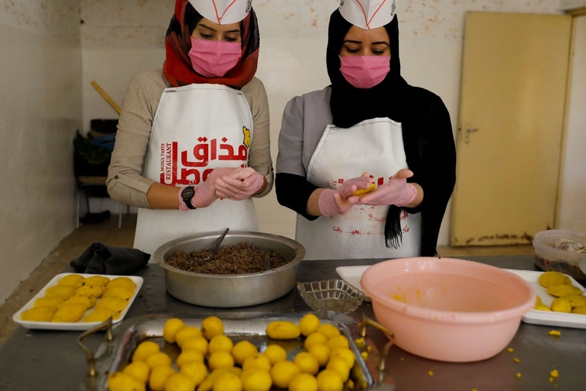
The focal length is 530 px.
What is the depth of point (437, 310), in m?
1.098
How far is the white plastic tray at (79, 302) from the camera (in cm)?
111.6
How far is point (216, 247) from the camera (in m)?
1.498
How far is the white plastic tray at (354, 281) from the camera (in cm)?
144.1
